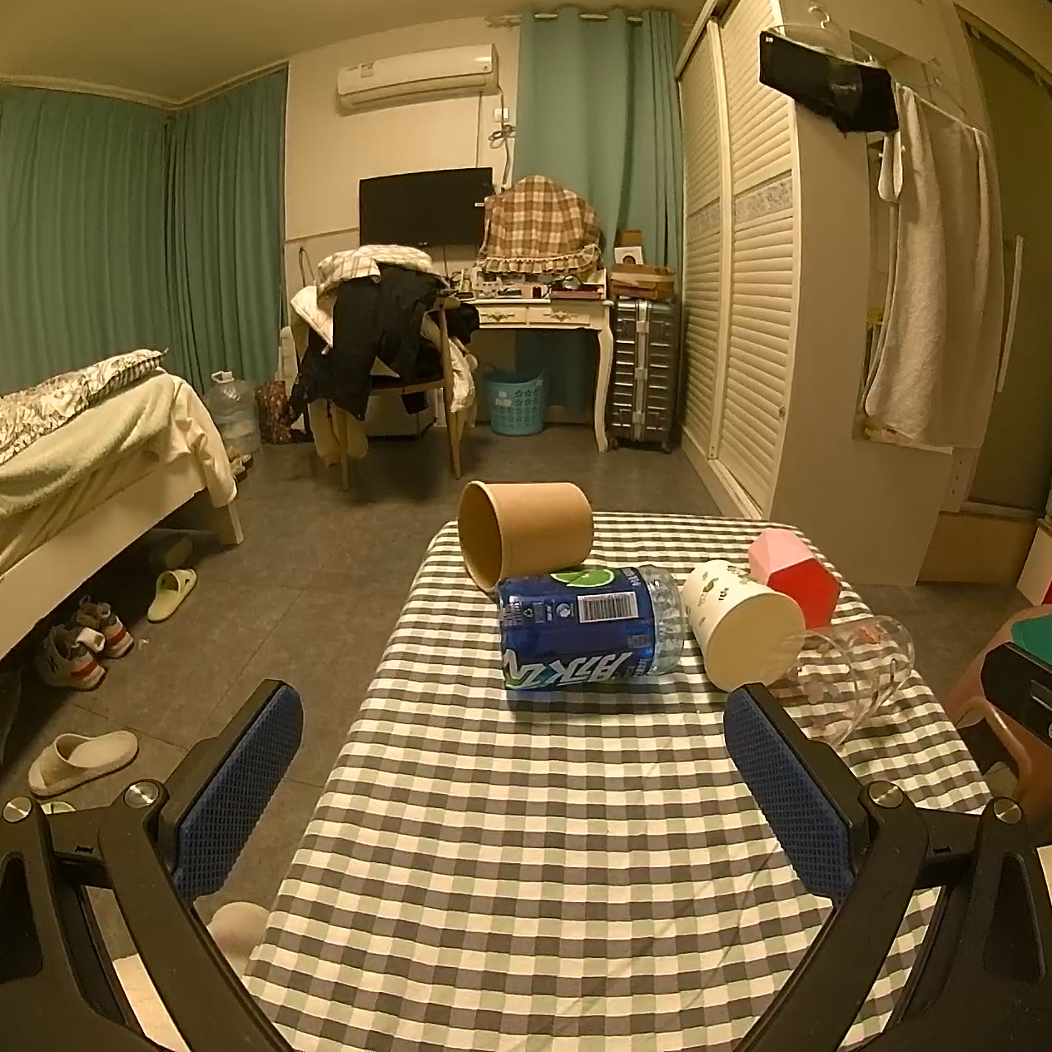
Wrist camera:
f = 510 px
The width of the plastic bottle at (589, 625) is 7 cm.
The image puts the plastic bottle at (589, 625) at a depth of 29 cm.
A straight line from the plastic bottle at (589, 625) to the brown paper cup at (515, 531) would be 12 cm long.
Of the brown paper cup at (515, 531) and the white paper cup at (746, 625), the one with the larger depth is the brown paper cup.
